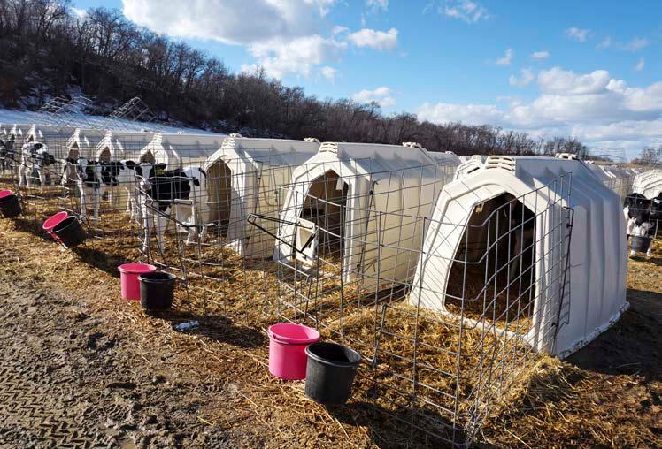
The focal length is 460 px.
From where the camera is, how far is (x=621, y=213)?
6391 millimetres

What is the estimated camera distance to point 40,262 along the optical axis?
7.20 m

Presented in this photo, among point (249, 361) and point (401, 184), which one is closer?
point (249, 361)

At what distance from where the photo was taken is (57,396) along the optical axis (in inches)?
146

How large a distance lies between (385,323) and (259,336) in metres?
1.46

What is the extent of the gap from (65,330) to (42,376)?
1.04 metres

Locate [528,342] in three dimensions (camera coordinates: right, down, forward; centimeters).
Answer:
(208, 124, 480)

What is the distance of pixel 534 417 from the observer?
374 cm

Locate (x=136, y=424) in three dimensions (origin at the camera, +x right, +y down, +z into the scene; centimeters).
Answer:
(-146, 150, 342)

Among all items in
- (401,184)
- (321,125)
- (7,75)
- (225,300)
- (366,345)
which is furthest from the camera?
(321,125)

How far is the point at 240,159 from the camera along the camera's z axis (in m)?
8.58

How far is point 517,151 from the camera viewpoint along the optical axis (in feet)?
163

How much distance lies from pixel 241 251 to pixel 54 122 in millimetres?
26147

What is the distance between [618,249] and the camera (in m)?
6.19

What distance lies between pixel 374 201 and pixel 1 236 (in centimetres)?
714

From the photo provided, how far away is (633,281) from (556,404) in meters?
6.04

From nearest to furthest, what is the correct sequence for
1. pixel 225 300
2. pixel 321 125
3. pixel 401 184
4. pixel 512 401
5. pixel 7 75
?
pixel 512 401, pixel 225 300, pixel 401 184, pixel 7 75, pixel 321 125

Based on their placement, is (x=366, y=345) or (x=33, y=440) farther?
(x=366, y=345)

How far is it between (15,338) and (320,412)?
334 cm

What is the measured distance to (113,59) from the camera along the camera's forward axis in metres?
48.6

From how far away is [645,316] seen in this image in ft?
21.5

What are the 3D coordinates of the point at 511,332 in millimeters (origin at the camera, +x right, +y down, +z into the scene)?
(2062, 1235, 5207)
